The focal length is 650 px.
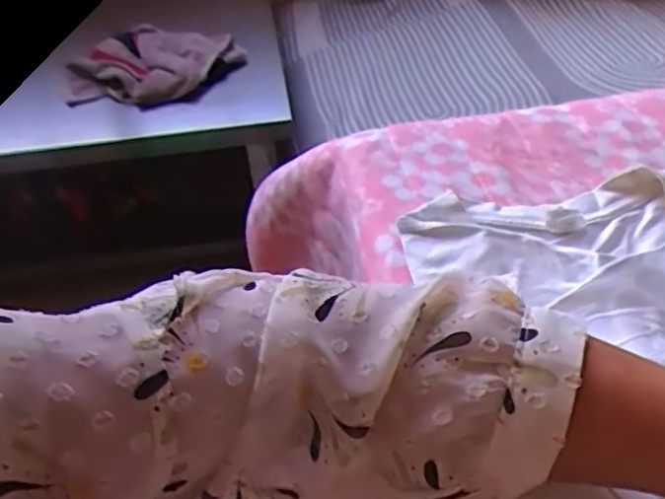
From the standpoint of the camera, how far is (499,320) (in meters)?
0.275

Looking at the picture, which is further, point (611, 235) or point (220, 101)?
point (220, 101)

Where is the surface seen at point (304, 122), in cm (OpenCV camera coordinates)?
(-4.7, -21.3, 109.9)

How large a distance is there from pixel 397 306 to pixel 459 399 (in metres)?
0.050

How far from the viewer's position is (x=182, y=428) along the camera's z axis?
25.1 centimetres

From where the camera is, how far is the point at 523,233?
433 millimetres

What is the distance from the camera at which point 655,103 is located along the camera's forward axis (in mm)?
568

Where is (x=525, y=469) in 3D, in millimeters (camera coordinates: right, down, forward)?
(78, 89, 263)

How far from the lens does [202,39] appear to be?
1199 millimetres

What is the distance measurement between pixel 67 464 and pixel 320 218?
1.324 ft

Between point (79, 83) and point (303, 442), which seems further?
point (79, 83)

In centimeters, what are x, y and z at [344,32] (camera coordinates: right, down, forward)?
(2.6, -45.1, 135.4)

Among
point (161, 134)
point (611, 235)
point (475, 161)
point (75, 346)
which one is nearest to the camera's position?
point (75, 346)

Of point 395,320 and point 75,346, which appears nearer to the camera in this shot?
point 75,346

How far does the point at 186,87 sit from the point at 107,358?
978 millimetres

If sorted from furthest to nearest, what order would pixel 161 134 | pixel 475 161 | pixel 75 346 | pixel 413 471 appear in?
1. pixel 161 134
2. pixel 475 161
3. pixel 413 471
4. pixel 75 346

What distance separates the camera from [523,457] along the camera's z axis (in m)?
0.259

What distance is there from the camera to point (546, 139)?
1.747 ft

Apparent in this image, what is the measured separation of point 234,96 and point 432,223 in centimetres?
74.7

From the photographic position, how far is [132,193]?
1.384 m

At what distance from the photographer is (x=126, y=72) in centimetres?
113.0

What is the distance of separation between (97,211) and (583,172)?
1156 mm
